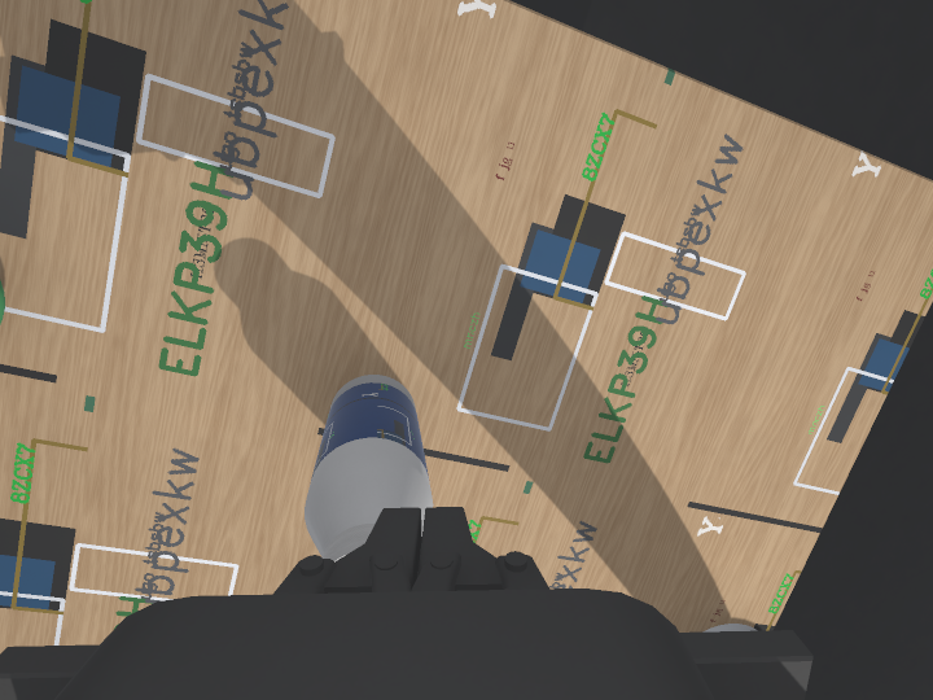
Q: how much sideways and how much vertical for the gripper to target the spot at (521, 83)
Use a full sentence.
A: To aim the arm at the spot at (521, 83), jog it 2 inches right and 6 inches up.
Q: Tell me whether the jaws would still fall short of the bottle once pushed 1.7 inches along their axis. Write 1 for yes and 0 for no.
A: 1
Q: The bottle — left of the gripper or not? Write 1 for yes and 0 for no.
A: 1
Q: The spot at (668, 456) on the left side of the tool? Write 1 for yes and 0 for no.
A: 0
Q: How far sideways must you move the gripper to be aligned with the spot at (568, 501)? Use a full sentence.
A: The arm's lateral step to align the jaws with the spot at (568, 501) is 3 inches right.
